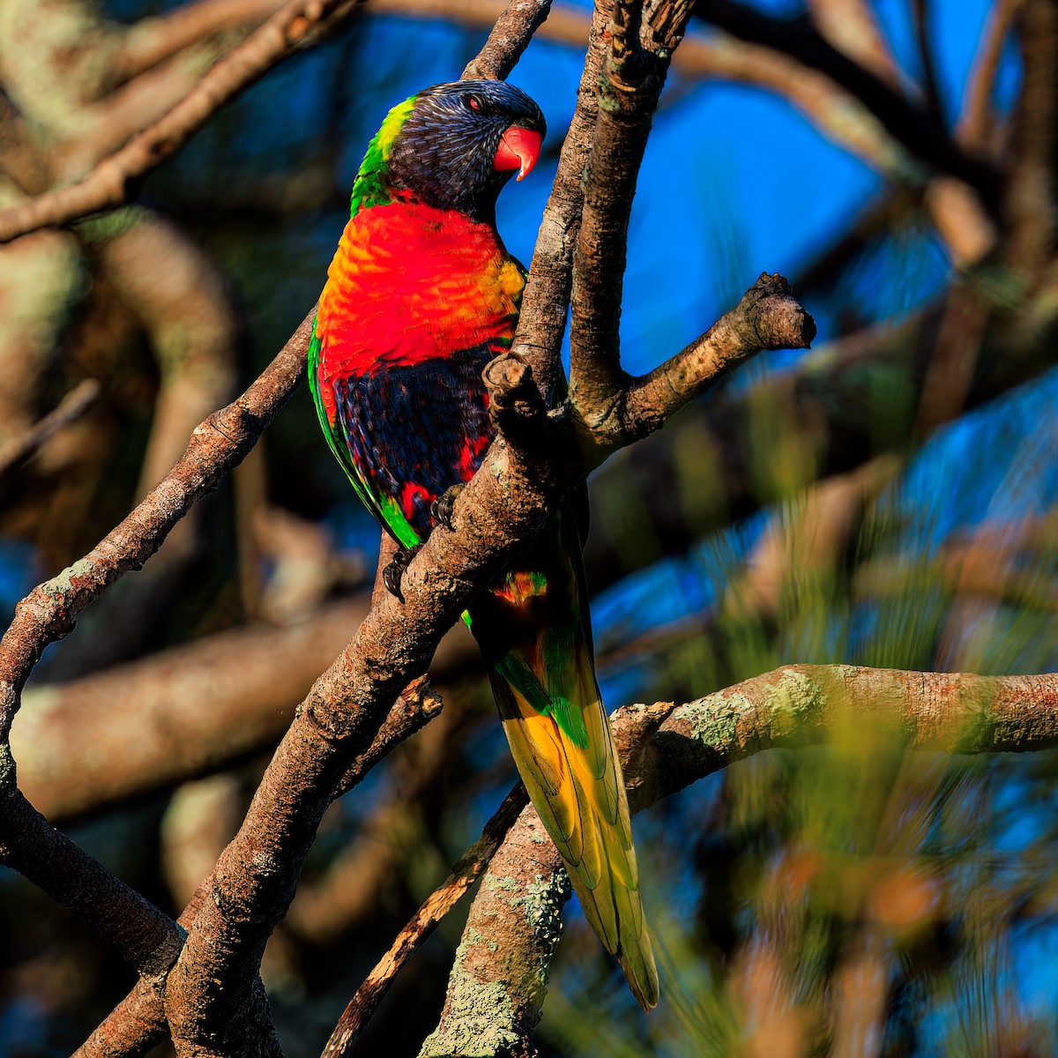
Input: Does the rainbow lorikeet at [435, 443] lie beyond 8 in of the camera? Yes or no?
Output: Yes.
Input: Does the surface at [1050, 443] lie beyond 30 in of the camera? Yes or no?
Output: No.
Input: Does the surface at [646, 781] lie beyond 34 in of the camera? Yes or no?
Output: No.
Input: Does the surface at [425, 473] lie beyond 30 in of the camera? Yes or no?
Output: No.
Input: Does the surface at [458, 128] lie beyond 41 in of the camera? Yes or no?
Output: No.
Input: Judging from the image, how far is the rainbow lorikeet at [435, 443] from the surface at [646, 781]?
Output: 13.5 cm.
